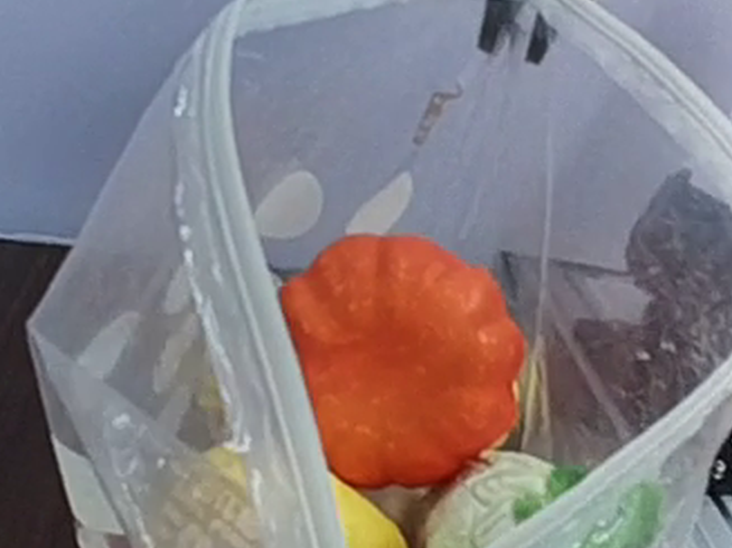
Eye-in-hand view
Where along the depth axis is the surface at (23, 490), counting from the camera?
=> ~12.8 inches
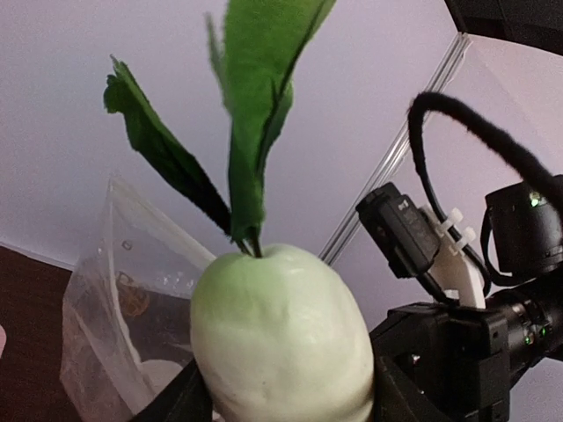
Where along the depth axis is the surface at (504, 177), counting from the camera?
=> ~20.2 inches
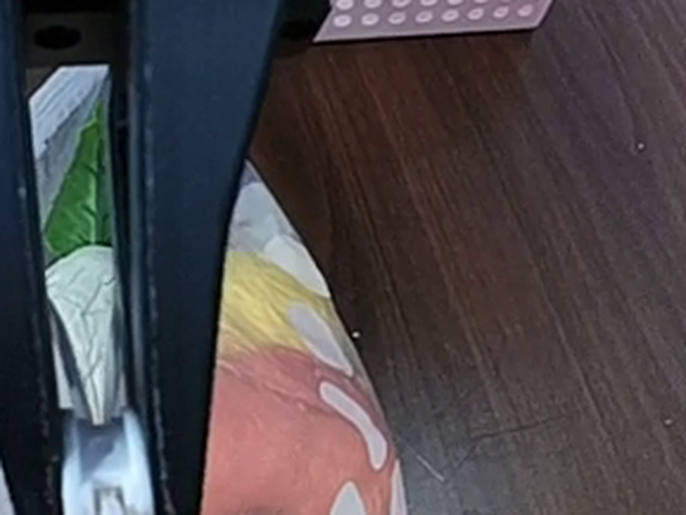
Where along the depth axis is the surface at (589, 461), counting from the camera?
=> ~14.4 inches
